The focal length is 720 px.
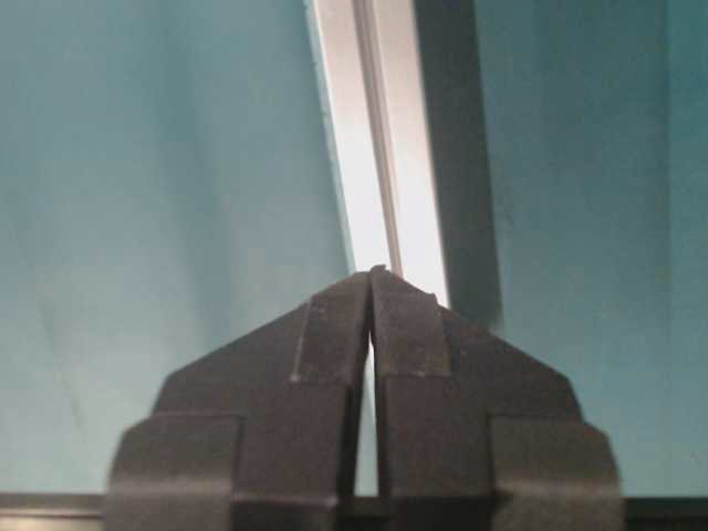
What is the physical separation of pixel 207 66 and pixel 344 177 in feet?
0.272

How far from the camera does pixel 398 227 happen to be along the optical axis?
0.788ft

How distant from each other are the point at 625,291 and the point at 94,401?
0.772ft

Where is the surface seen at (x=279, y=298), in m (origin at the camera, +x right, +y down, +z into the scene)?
(-0.030, 0.009, 0.304)

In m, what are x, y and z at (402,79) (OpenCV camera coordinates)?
(0.016, -0.060, 0.220)

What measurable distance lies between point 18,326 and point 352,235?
168 mm

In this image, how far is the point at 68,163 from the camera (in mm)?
289

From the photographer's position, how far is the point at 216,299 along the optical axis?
1.007ft

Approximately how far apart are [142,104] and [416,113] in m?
0.118

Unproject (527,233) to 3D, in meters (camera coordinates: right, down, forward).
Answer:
(0.070, -0.017, 0.285)

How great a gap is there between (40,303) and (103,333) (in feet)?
0.097

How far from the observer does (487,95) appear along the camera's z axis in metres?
0.269

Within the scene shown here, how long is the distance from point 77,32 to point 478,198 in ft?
0.544

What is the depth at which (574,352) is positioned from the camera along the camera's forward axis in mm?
300

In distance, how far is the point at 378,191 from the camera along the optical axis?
23.3cm

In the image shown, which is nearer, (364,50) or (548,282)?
(364,50)

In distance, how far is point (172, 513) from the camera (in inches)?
2.75

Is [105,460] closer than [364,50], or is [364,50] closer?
[364,50]

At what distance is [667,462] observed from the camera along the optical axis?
31.4 cm

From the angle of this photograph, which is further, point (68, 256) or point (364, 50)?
point (68, 256)

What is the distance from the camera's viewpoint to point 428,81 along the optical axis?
268 mm
